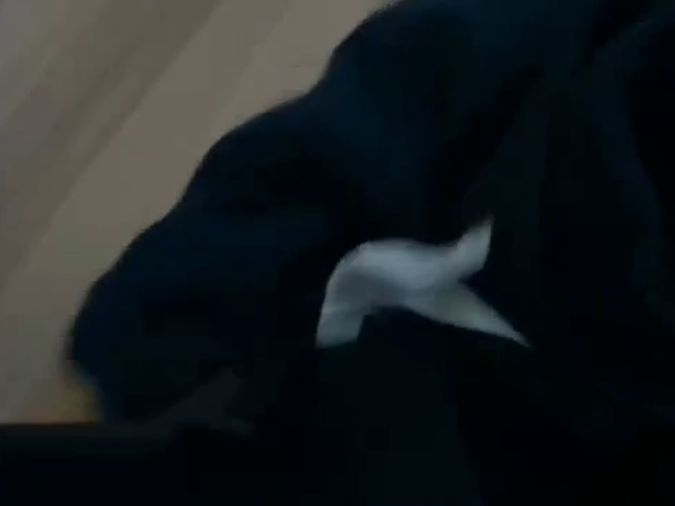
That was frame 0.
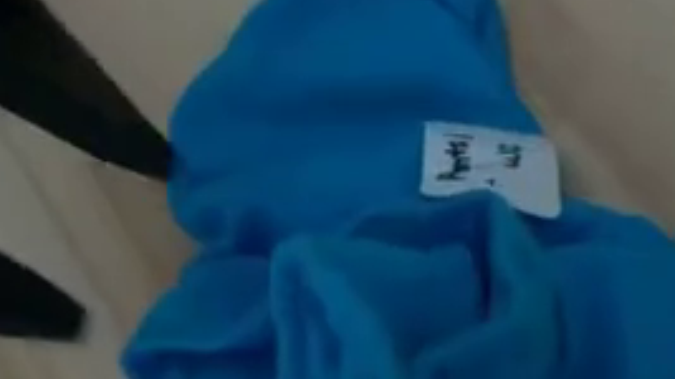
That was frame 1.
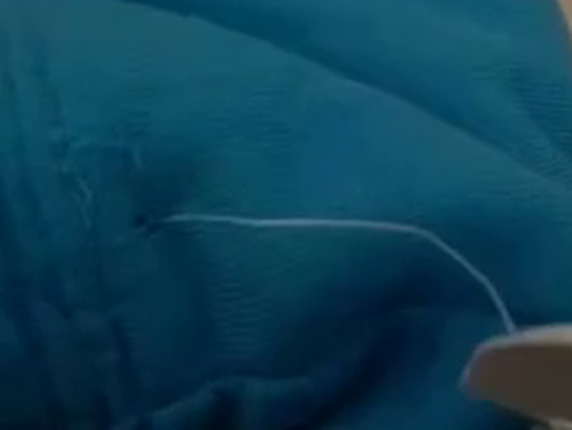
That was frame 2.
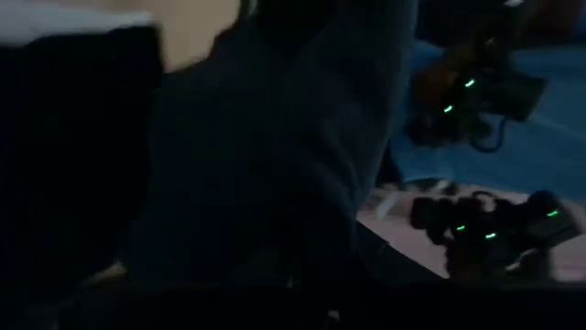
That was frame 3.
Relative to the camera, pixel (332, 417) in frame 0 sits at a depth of 106 mm.
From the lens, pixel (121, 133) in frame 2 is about 90 mm away.
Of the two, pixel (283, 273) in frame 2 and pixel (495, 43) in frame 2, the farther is pixel (495, 43) in frame 2.
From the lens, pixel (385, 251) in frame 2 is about 82 mm away.
